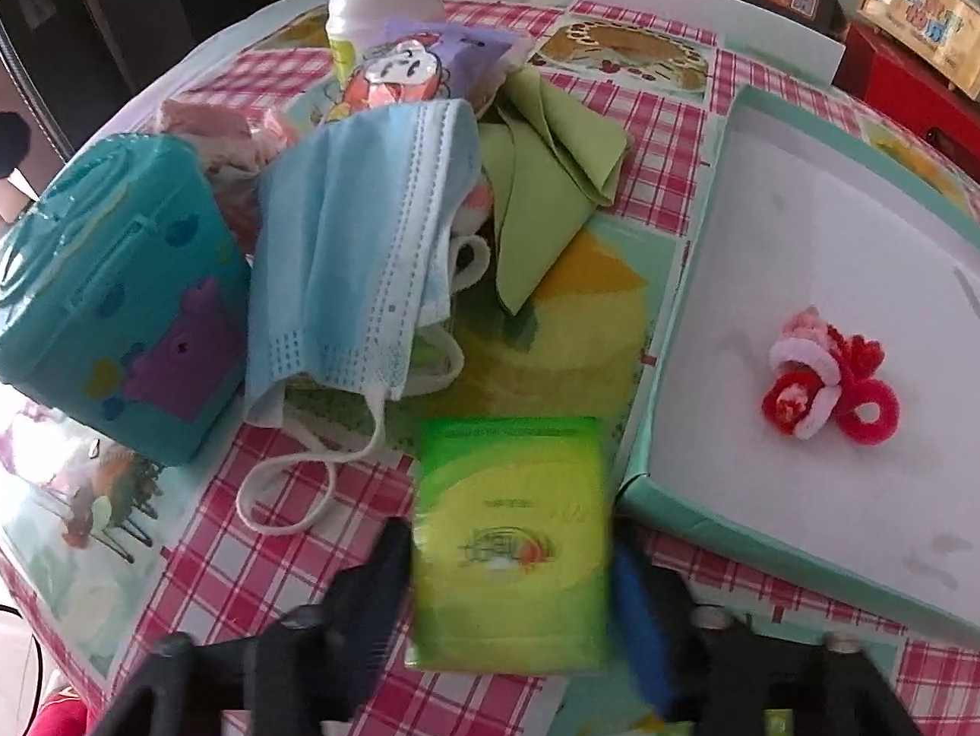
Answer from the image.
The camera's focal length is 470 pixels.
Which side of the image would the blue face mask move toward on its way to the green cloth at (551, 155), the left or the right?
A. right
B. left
A

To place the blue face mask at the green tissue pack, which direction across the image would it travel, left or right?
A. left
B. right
B

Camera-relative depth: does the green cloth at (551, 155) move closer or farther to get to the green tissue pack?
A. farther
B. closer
B

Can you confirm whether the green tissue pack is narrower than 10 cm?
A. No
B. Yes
B

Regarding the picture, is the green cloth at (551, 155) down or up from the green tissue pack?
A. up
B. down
A

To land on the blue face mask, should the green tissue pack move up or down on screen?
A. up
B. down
A

